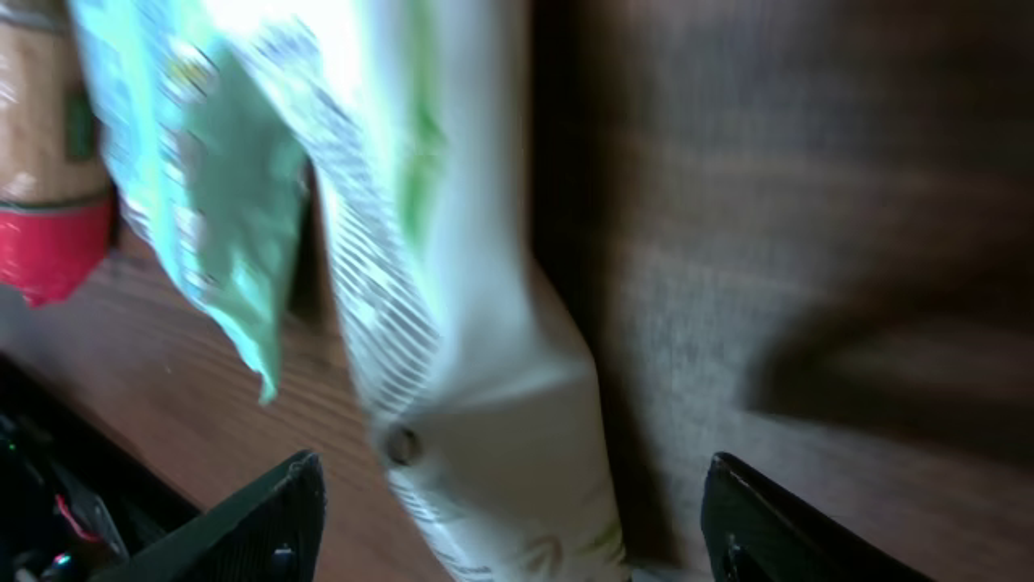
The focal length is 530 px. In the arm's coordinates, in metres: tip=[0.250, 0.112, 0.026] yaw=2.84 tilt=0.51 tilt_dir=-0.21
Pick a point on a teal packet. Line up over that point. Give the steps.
Teal packet: at (202, 151)
Where the gripper would land: (521, 467)
Offset right in the image: about -0.083 m
Offset up in the image: about 0.049 m
Image right, in the arm's axes = (cos(yaw), sin(yaw)) = (cos(2.84), sin(2.84)) = (-0.955, 0.297)
Image up, in the arm's axes = (-sin(yaw), cos(yaw)) = (-0.297, -0.955)
Move = offset right * image right + offset up * image up = -0.083 * (-0.955, 0.297) + 0.049 * (-0.297, -0.955) = (0.065, -0.071) m
Goal = tip + move = (0.250, 0.112) + (0.065, -0.071) = (0.315, 0.041) m
Length of the move = sqrt(0.065^2 + (-0.071)^2) = 0.096 m
Lined up to begin with (within 0.02 m)? 0.096 >= 0.02, so no
